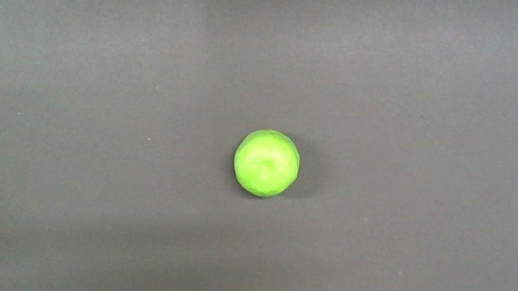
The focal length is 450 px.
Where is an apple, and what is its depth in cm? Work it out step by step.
Position in the image: (267, 164)
Endpoints: (242, 187), (290, 138)
Apparent size = sqrt((290 - 242)^2 + (187 - 138)^2) = 69 px
Real size ≈ 7.8 cm
Distance = focal length * real size / apparent size = 450 * 7.8 / 69 = 50.9 cm
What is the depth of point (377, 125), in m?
0.561
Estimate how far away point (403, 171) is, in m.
0.572
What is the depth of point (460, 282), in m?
0.599
